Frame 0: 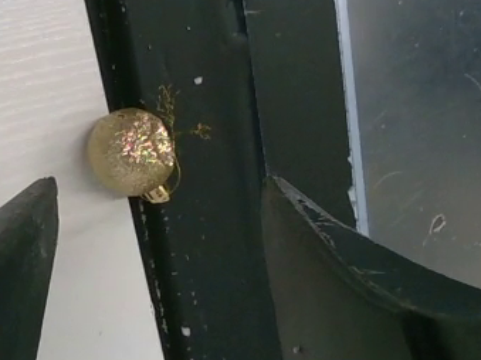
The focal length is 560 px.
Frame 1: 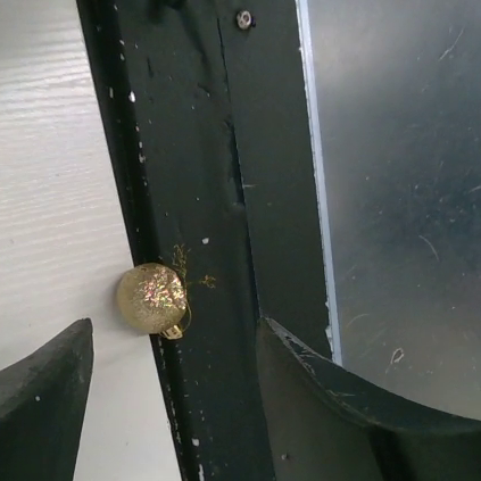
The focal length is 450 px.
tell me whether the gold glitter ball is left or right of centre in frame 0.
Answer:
left
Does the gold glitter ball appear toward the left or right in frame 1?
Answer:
left
